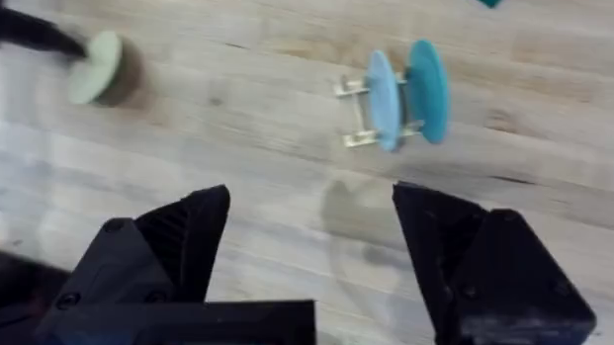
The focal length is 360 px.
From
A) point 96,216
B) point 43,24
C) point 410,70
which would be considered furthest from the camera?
point 96,216

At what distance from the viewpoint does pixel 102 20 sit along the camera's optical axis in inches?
21.27

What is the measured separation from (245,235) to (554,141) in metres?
0.42

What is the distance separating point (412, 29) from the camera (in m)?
0.47

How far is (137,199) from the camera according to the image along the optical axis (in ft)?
1.74

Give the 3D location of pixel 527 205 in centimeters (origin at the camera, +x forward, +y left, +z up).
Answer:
(45.0, -27.5, -4.1)

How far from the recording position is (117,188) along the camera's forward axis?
53.5 centimetres

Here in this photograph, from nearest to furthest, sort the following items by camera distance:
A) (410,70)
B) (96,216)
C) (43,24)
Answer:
(410,70), (43,24), (96,216)

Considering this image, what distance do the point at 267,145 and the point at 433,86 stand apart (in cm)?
23.1

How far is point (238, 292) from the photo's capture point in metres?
0.51

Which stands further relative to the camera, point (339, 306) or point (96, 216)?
point (96, 216)

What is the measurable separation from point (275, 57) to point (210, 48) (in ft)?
0.32

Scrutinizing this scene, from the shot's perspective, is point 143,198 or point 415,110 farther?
point 143,198

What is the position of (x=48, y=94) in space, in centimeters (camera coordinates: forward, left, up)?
(55.3, 39.5, 12.0)

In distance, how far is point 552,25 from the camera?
17.72 inches

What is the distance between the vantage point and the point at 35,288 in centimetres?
52.0

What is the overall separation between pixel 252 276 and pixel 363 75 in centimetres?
31.3

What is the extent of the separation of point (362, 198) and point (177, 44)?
34.4cm

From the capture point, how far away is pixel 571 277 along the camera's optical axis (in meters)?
0.44

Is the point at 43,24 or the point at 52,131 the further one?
the point at 52,131

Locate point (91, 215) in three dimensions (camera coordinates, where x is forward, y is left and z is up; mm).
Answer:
(541, 321, -65)

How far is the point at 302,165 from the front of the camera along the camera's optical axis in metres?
0.49

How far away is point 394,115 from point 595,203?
0.29 metres
